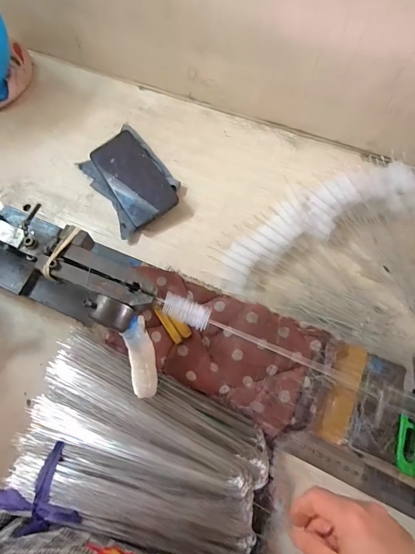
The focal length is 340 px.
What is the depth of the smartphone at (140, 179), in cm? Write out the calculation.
Edges: (111, 138), (162, 215)
Physical span across the line of sight ≈ 14.2 cm
Apparent span = √((162 − 111)² + (215 − 138)²) = 92 px
Distance = focal length × physical span / apparent span = 340 × 14.2 / 92 = 52.5 cm
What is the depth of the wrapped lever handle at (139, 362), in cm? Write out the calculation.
Edges: (132, 320), (150, 398)
Physical span across the line of sight ≈ 8.1 cm
Apparent span = √((150 − 132)² + (398 − 320)²) = 80 px
Distance = focal length × physical span / apparent span = 340 × 8.1 / 80 = 34.4 cm
